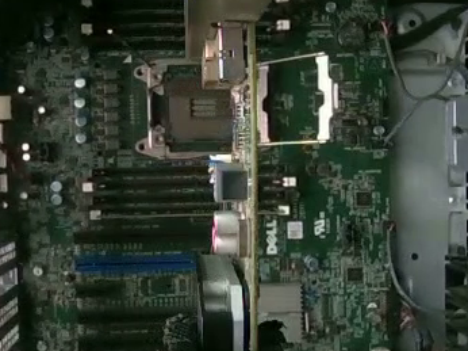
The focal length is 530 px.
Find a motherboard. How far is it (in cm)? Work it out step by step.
Pixel: (119, 138)
Opposite edges: (9, 185), (386, 177)
Size in pixels = sqrt((386 - 9)^2 + (185 - 177)^2) = 377 px
Physical size: about 28.8 cm
Distance = focal length * physical size / size in pixels = 530 * 28.8 / 377 = 40.5 cm
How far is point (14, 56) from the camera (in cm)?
40.2
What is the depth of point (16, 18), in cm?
40.0
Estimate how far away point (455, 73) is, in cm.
42.0
